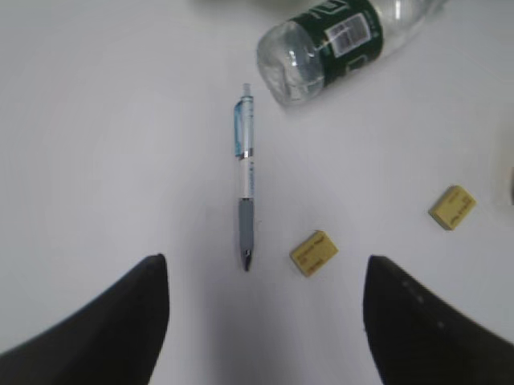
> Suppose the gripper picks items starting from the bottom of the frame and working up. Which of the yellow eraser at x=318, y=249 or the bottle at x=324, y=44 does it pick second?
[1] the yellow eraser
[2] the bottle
[2] the bottle
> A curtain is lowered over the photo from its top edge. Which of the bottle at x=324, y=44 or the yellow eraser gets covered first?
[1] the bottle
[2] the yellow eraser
[1] the bottle
